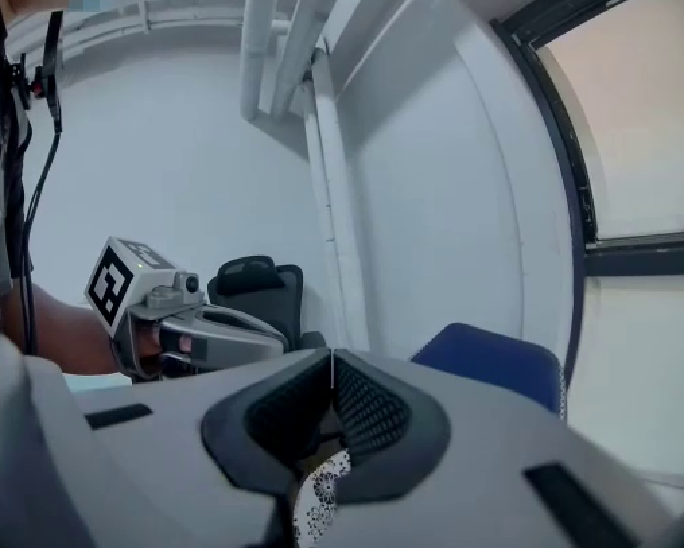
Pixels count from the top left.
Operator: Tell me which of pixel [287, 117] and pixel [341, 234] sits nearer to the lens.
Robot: pixel [341, 234]
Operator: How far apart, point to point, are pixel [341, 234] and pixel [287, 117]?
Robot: ~106.3 centimetres
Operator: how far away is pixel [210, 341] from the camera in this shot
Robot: ~14.3 centimetres
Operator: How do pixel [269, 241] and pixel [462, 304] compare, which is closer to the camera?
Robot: pixel [462, 304]
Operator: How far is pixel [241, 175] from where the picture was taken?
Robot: ~107.2 centimetres
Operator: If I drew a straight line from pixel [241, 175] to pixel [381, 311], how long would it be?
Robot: ~114.1 centimetres
